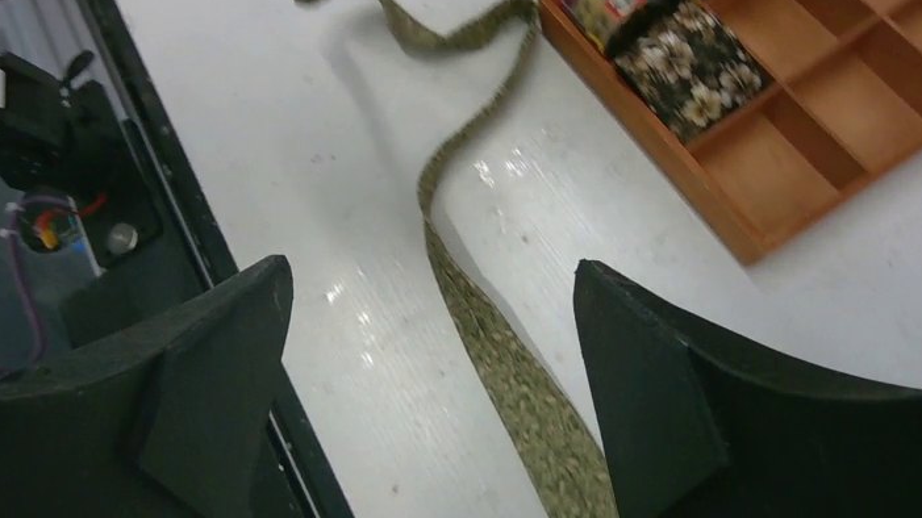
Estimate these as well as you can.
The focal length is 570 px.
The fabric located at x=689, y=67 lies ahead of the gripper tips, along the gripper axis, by 0.244 m.
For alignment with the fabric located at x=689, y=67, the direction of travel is right.
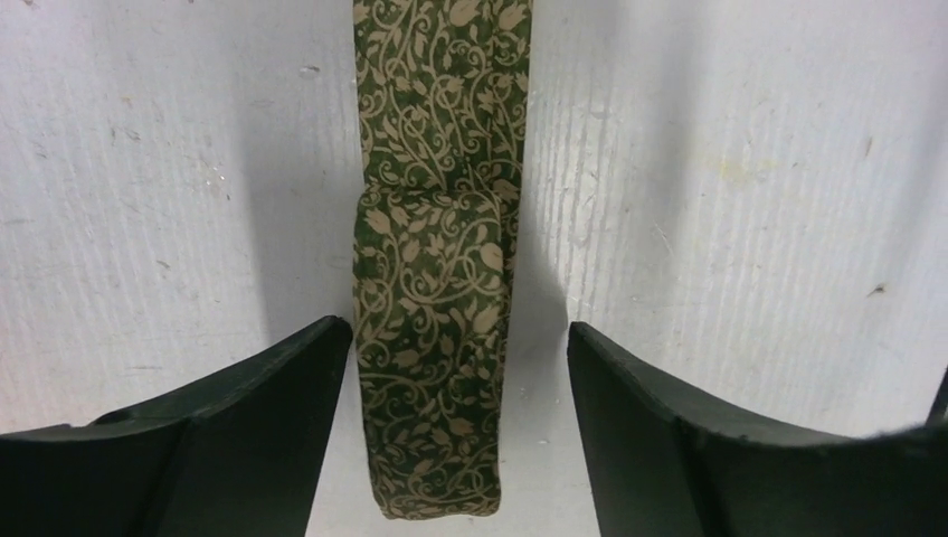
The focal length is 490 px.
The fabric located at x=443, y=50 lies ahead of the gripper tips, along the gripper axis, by 0.036 m.
